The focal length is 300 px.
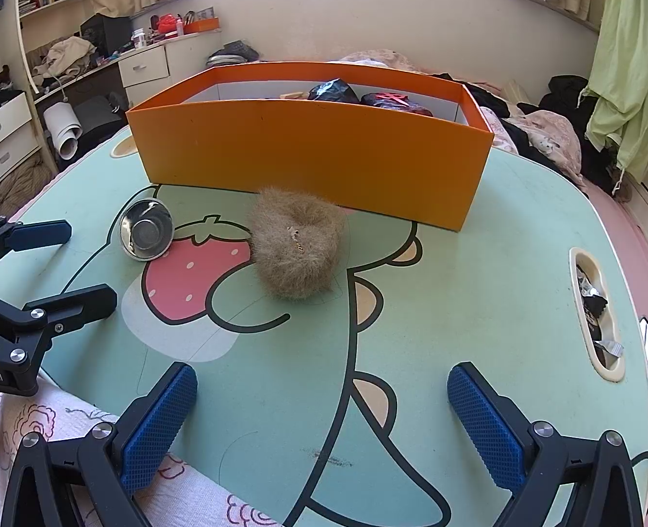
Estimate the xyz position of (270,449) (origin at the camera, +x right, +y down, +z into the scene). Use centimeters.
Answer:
(-2.0, 6.7, 9.3)

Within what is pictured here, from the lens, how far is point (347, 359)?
11.9cm

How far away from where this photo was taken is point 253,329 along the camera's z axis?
0.421ft

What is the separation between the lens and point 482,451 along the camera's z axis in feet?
0.245

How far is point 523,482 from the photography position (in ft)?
0.142

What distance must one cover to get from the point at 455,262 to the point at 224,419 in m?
0.137

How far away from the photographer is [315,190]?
18.2 cm

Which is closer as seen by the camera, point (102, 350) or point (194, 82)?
point (102, 350)

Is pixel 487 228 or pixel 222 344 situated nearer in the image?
pixel 222 344

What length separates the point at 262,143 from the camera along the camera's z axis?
0.164 metres

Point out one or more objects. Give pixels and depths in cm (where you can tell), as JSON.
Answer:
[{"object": "shiny metal cup", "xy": [146, 235], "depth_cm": 15.4}, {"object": "brown furry scrunchie", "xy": [298, 246]}, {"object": "orange box", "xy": [313, 159], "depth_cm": 16.5}]

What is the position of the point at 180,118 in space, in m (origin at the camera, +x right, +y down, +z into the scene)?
(-0.089, -0.093, 0.159)

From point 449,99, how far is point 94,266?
0.973ft

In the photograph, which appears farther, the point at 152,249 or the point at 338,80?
the point at 338,80

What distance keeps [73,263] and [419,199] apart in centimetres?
22.8

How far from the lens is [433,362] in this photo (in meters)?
0.117

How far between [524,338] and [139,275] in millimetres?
208

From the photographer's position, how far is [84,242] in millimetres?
169
